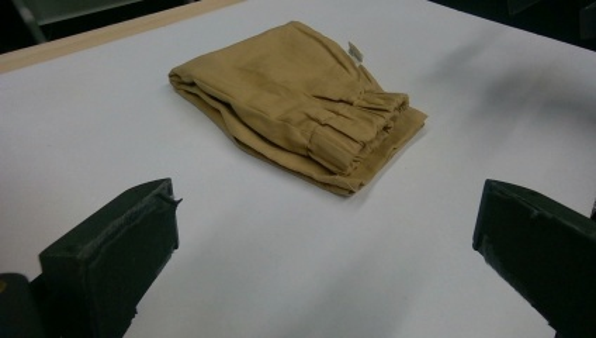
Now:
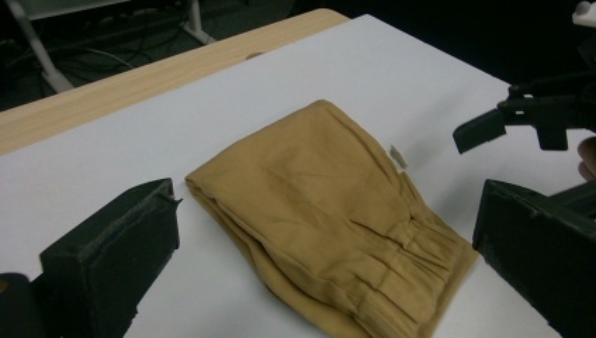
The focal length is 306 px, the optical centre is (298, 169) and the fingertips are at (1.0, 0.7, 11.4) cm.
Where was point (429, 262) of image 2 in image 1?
[373, 109]
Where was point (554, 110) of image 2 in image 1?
out of view
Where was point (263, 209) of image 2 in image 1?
[233, 84]
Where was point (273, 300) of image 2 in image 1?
[239, 151]
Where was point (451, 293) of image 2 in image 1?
[399, 146]
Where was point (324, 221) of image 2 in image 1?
[285, 94]
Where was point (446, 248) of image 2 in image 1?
[389, 99]
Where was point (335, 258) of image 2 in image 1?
[291, 108]
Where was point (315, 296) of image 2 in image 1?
[277, 142]
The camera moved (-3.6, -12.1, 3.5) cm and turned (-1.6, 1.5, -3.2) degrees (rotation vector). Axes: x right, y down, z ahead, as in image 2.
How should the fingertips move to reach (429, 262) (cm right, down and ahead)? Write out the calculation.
Match in image 1: (373, 109)
Lens distortion: small
With the camera's turn undone = (373, 109) rotated by (1.6, -1.5, 3.2) degrees = (368, 105)
Shift in y = 105 - 262 = -157 px
Pixels from centre = 105 - 169 = -64 px
Depth = (focal length * move down - pixels from centre * move ahead) / shift = (306 * (-12.1) - (-64) * 3.5) / (-157) = (-3702.6 - (-224)) / (-157) = -3478.6 / (-157) = 22.2 cm
Right of the camera = (x - centre x) * depth / focal length = (429 - 298) * 22.2 / 306 = 9.5 cm
Down from the camera = (y - centre y) * depth / focal length = (262 - 169) * 22.2 / 306 = 6.7 cm
Offset = (right, down, depth) - fingertips = (9.5, 6.7, 22.2) - (1.0, 0.7, 11.4) = (8.5, 6.0, 10.8) cm
Between the fingers? no
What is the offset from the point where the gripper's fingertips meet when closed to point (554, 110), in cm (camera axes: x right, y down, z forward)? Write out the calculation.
Match in image 1: out of view, so can't triangulate
Depth by eye: about 22.1 cm
Right of the camera: about 18.7 cm
Down from the camera: about -4.3 cm
Offset = (right, down, depth) - fingertips = (18.7, -4.3, 22.1) - (1.0, 0.7, 11.4) = (17.7, -5.0, 10.7) cm
Between the fingers? no
